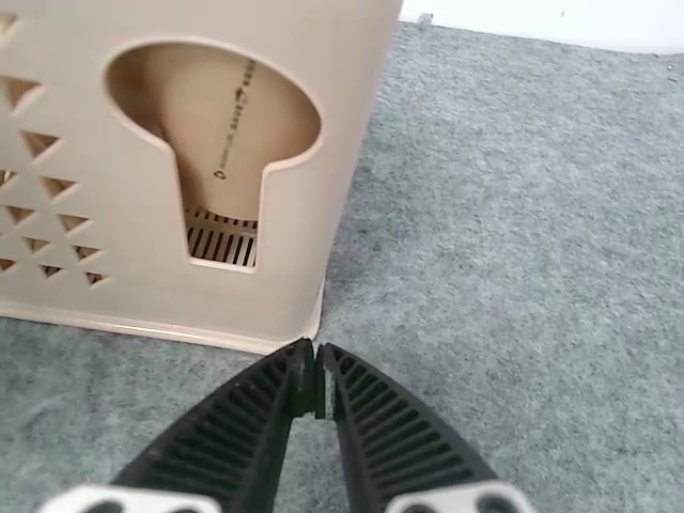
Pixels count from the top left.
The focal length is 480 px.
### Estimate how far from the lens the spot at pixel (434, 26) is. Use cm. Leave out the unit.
33.1

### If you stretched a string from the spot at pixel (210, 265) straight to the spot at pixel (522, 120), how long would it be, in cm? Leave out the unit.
22.0

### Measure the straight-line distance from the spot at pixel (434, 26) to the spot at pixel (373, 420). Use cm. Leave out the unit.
30.5

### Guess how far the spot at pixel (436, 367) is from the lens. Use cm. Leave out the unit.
19.2

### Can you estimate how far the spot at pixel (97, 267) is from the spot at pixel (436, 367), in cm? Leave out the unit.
12.7

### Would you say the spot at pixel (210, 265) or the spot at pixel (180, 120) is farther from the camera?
spot at pixel (210, 265)

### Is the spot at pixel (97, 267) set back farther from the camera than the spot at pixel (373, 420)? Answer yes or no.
Yes.

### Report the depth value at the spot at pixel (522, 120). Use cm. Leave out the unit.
28.8

